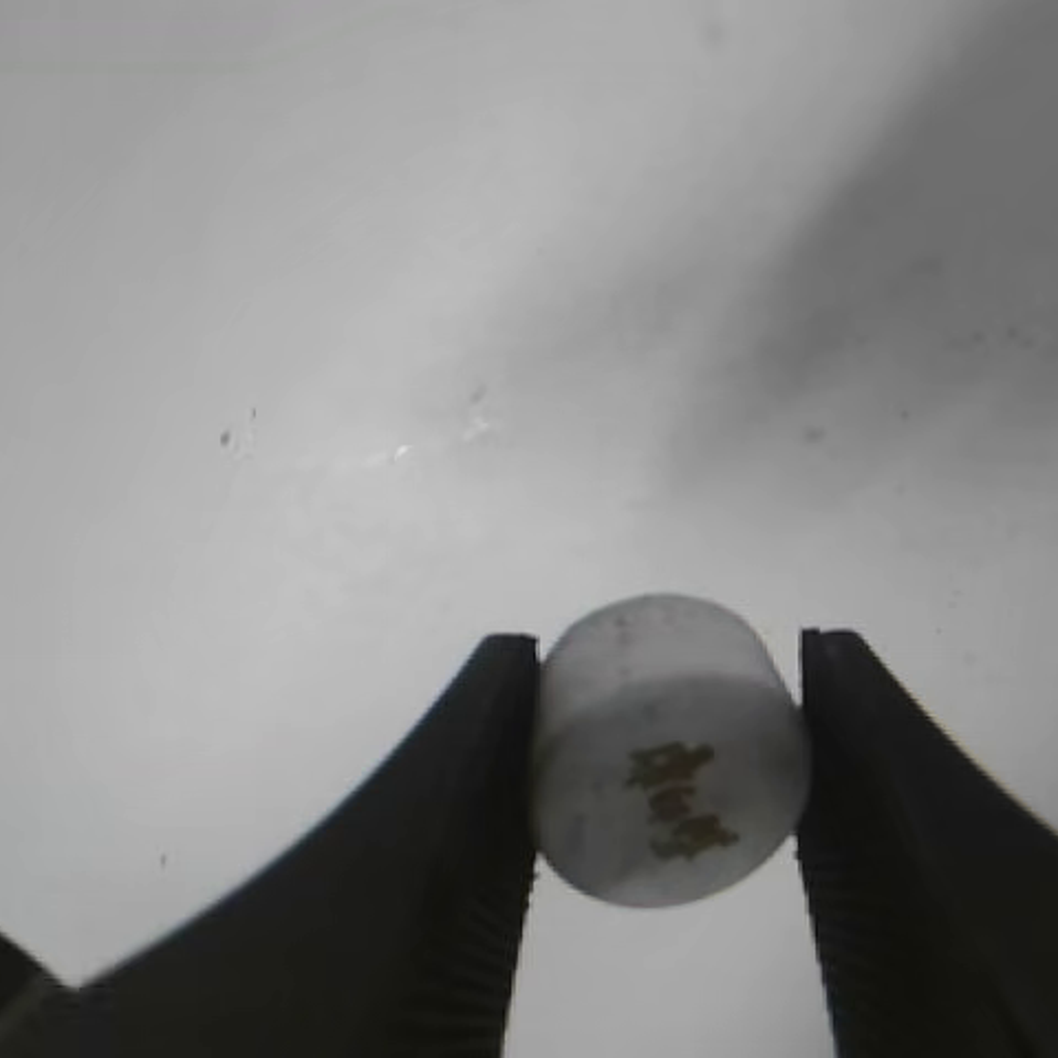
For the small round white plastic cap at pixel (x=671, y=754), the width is 27 mm.
